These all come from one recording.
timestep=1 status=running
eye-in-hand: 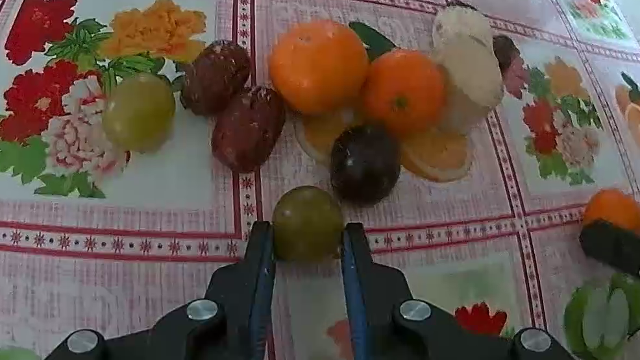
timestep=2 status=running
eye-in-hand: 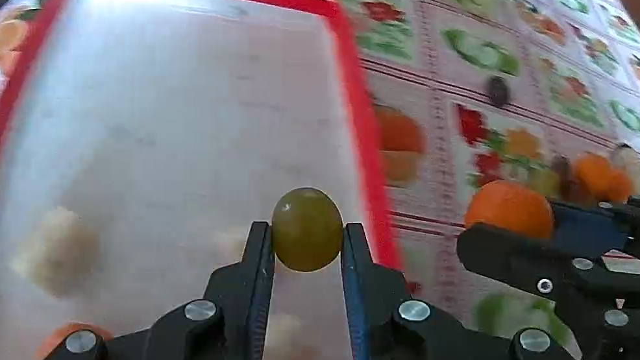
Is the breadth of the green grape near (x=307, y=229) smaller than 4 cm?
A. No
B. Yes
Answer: B. Yes
